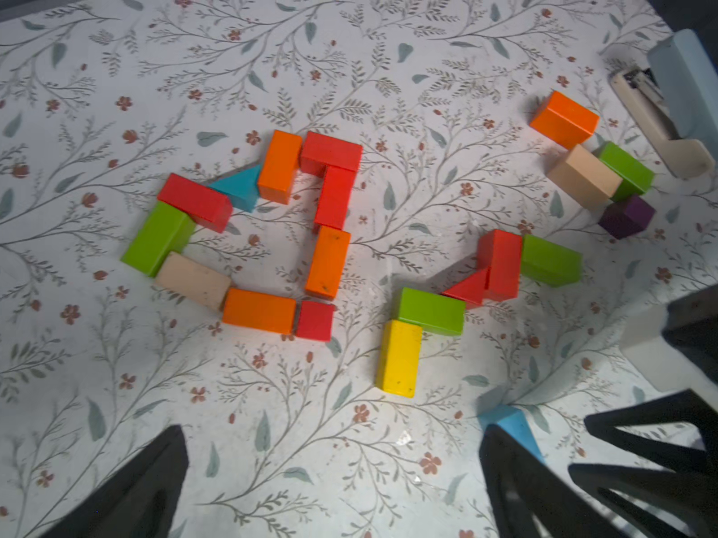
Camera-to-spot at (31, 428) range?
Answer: Roughly 225 mm.
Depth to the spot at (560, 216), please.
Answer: Roughly 364 mm.
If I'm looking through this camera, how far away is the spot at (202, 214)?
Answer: Roughly 263 mm.
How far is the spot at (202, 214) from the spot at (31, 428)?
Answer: Roughly 216 mm.
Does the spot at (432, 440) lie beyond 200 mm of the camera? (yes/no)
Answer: Yes.
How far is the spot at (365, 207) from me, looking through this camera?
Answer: Roughly 324 mm.
